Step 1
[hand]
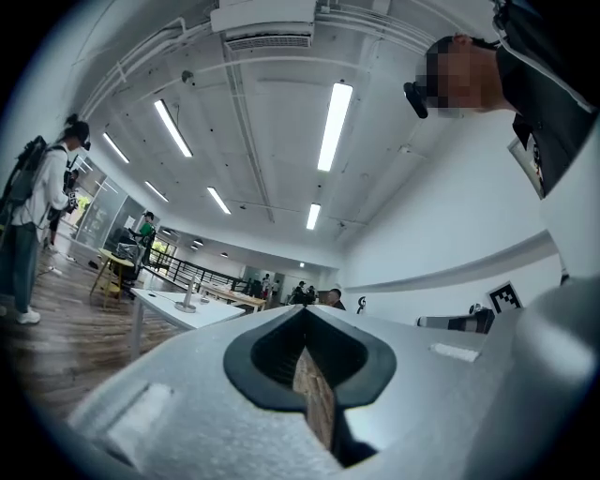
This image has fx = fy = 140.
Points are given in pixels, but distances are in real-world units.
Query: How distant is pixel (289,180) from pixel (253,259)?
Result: Roughly 12.4 ft
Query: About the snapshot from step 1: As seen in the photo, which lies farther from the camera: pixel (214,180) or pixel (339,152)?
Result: Pixel (214,180)
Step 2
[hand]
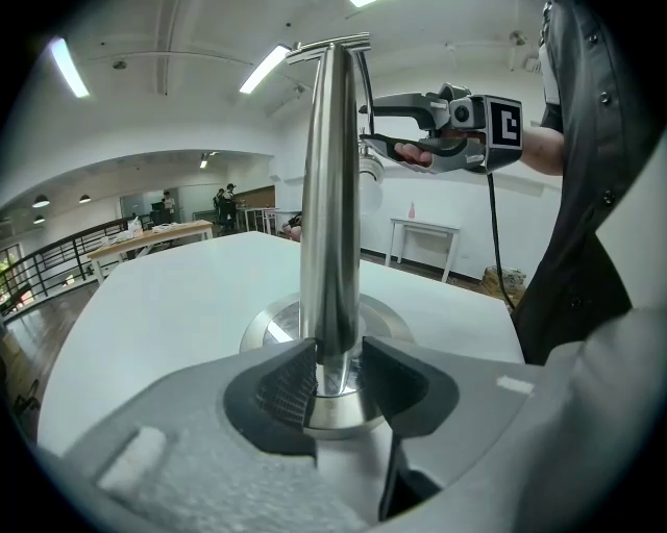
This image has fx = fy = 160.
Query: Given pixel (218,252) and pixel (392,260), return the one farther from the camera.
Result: Pixel (392,260)
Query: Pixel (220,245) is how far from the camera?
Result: Roughly 1.6 ft
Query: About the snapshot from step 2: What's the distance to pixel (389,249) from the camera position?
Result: Roughly 6.7 ft
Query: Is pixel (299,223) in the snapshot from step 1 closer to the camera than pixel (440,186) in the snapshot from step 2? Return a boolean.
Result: False
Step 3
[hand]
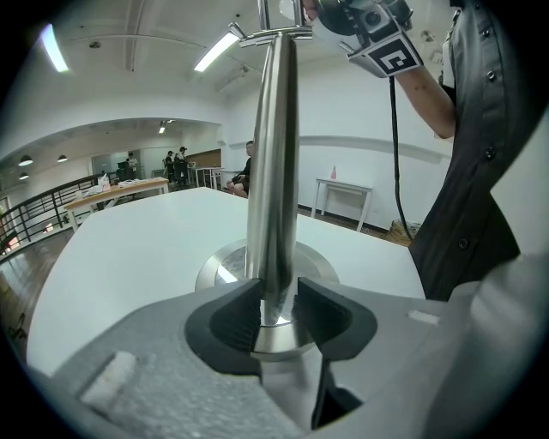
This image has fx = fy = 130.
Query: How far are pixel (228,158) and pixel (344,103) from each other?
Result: Roughly 11.2 ft
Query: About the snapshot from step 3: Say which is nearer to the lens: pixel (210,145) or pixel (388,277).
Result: Pixel (388,277)
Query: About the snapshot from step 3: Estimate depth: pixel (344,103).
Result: Roughly 5.3 ft
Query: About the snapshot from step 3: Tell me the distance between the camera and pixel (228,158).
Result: Roughly 12.3 ft
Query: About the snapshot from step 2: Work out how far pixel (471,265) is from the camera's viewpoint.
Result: Roughly 6.0 ft
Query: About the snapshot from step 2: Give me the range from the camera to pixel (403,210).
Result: Roughly 7.5 ft
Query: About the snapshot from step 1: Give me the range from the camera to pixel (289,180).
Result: Roughly 10.5 ft
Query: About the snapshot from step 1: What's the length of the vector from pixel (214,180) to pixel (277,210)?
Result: Roughly 7.5 ft
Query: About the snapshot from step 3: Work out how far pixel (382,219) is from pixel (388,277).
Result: Roughly 8.1 ft
